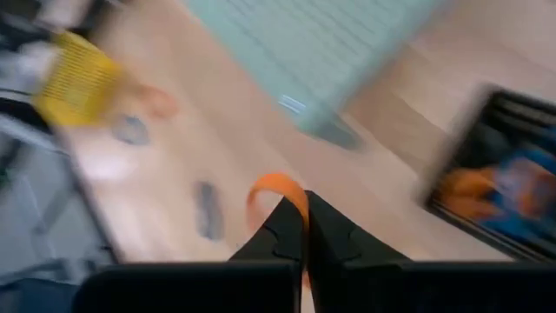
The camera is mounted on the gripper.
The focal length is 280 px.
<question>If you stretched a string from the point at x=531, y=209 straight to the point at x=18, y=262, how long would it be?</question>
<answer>117.3 in.</answer>
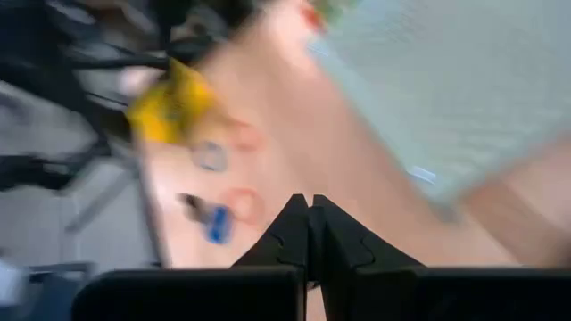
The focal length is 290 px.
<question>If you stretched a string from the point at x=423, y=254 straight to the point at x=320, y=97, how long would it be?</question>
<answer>10.4 in.</answer>
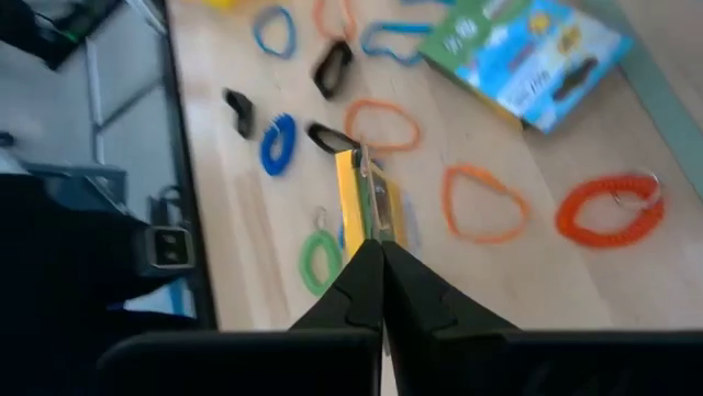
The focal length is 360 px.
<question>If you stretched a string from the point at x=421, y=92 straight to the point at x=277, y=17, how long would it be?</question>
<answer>7.9 in.</answer>
